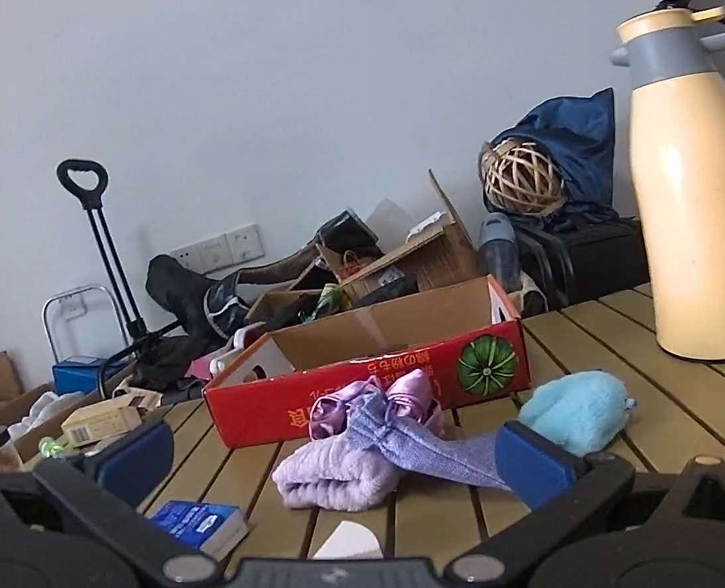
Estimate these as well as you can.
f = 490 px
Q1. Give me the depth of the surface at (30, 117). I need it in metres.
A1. 1.212 m

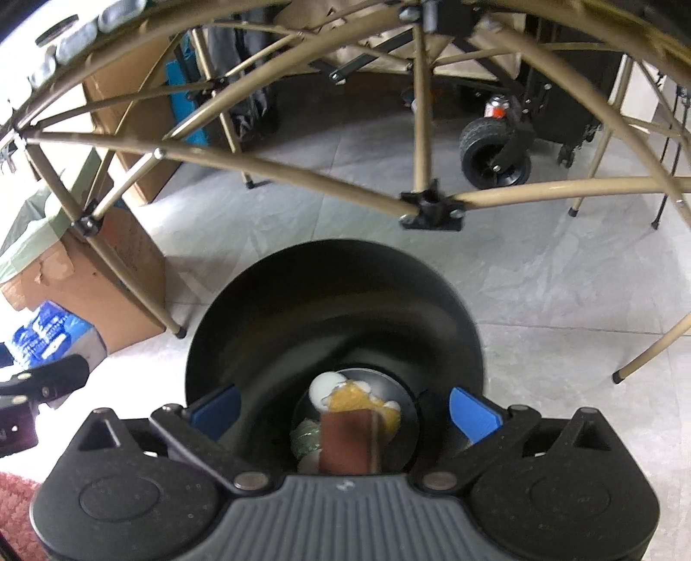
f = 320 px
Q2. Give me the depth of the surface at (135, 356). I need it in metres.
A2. 0.541 m

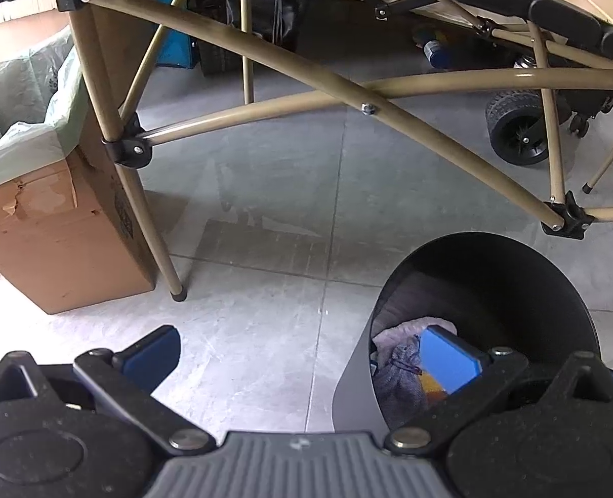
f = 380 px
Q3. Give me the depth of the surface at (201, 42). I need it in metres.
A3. 0.762 m

